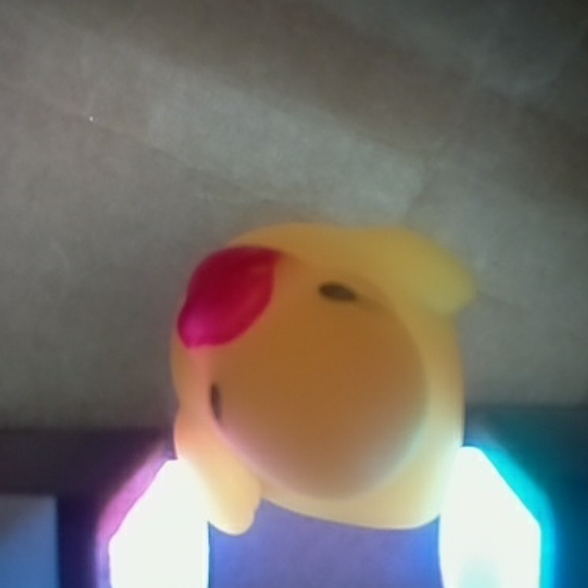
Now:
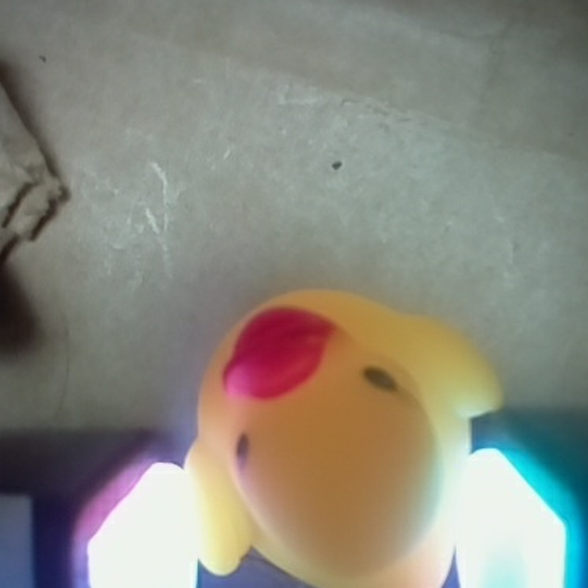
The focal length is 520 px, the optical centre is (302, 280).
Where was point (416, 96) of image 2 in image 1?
[340, 205]
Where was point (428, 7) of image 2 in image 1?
[365, 114]
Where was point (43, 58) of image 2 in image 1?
out of view
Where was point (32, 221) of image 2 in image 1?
out of view
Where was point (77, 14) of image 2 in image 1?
out of view
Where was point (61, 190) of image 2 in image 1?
out of view
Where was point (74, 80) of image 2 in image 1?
out of view
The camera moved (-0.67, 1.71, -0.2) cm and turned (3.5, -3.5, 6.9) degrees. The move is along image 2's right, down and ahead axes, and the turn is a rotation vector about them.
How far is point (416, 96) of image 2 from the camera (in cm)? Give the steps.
Same point in image 1: (340, 205)
Lens distortion: small
Without the rotation = (340, 205) rotated by (-3.5, 3.5, -6.9) degrees = (364, 231)
Disparity in y = 231 - 96 = 135 px
Pixels from centre = 231 - 280 = -49 px
Depth = (focal length × move down - pixels from centre × move ahead) / disparity = (520 × 1.71 - (-49) × (-0.2)) / 135 = (889.2 - 9.8) / 135 = 879.4 / 135 = 6.5 cm
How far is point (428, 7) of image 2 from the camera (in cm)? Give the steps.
Same point in image 1: (365, 114)
Lens distortion: too large to triangulate
Estimated depth ≈ 6.2 cm
